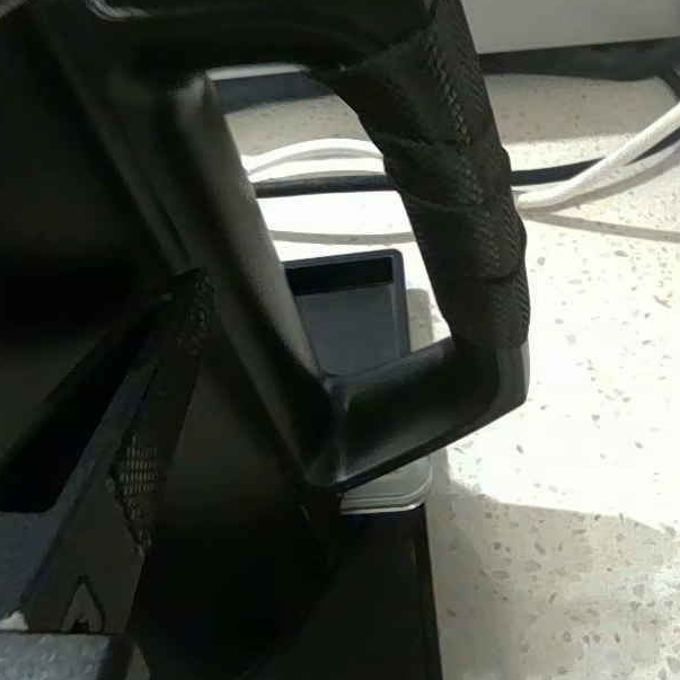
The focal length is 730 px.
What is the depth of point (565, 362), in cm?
27.6
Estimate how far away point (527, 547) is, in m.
0.229
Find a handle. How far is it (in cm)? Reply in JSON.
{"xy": [191, 3], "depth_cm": 9.4}
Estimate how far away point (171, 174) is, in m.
0.115
